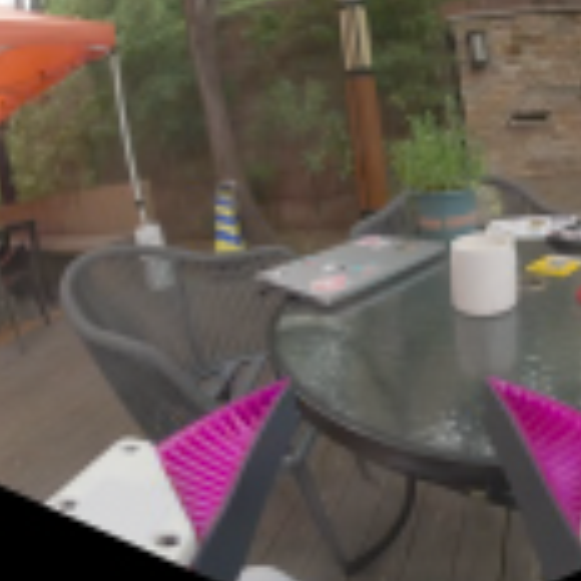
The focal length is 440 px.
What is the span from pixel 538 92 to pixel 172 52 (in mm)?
3098

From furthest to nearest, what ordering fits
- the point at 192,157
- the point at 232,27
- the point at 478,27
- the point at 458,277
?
the point at 192,157
the point at 232,27
the point at 478,27
the point at 458,277

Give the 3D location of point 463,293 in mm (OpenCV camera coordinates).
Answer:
(232, 8, 564)

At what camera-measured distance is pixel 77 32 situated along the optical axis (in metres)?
2.672

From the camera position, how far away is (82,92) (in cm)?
384.1

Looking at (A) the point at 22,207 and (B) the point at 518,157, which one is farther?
(A) the point at 22,207

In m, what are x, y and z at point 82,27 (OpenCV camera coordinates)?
(-1.784, -1.898, 2.692)

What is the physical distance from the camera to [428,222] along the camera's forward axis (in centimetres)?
87.9

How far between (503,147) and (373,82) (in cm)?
127.2

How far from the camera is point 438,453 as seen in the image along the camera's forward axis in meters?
0.337

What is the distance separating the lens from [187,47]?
3.241 m

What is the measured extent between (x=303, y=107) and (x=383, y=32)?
31.95 inches

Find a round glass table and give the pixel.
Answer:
[428,368]

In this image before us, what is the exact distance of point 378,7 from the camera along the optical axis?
262.7 centimetres

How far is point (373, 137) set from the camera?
8.783ft

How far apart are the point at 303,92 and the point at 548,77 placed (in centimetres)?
193.5

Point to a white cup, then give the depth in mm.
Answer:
(483, 272), 531 mm

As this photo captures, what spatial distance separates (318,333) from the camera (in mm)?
616

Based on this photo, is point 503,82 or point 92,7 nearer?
point 503,82
